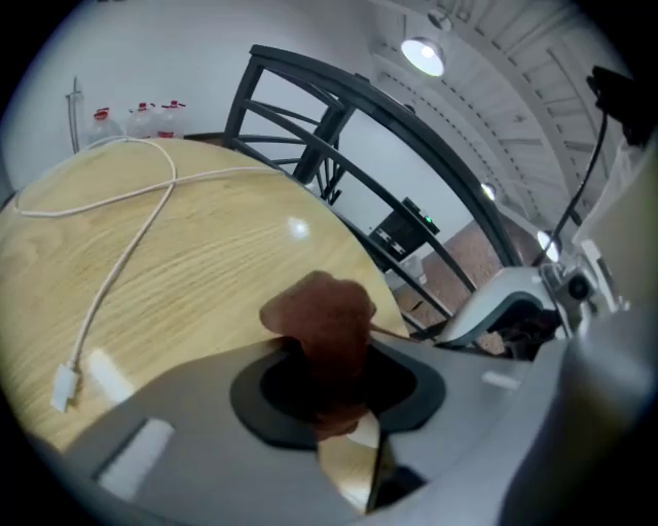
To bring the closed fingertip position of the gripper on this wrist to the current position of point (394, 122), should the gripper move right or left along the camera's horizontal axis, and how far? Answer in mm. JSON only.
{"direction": "right", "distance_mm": 163}

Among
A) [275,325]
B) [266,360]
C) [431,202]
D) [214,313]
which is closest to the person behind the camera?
[266,360]

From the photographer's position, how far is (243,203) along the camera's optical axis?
0.186m

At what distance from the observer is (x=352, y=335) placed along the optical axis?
70 millimetres

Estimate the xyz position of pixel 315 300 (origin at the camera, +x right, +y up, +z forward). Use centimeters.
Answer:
(-0.8, -2.3, 7.8)

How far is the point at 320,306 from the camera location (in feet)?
0.248

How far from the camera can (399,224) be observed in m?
4.359

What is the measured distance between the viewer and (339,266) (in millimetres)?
222

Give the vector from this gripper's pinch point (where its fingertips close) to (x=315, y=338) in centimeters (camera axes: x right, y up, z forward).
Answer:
(-1.5, 1.3, -4.0)

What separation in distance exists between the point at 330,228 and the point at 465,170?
1.394 feet

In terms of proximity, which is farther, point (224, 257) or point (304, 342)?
point (224, 257)

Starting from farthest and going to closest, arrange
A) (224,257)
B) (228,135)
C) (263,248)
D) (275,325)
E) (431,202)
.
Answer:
(431,202), (228,135), (263,248), (224,257), (275,325)

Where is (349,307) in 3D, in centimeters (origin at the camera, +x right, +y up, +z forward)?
(0.9, -2.5, 7.3)

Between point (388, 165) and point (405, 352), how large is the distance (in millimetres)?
4741

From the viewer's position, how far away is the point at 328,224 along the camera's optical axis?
269mm

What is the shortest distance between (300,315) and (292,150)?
8.912ft

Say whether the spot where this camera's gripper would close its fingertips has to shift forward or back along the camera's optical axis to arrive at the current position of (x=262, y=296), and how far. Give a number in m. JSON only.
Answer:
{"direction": "forward", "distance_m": 0.027}

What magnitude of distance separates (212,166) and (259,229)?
14.7cm

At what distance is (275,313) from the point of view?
8.3 cm

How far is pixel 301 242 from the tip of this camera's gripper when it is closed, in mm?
129

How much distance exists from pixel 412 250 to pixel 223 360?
17.377ft

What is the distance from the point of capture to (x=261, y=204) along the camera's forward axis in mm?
204

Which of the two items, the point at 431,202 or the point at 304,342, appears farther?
the point at 431,202

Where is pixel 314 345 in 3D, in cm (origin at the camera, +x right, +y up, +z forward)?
(-0.8, -4.4, 7.0)

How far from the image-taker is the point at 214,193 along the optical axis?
16.7cm

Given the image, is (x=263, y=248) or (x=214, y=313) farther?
(x=263, y=248)

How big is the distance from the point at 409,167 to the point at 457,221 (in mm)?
2536
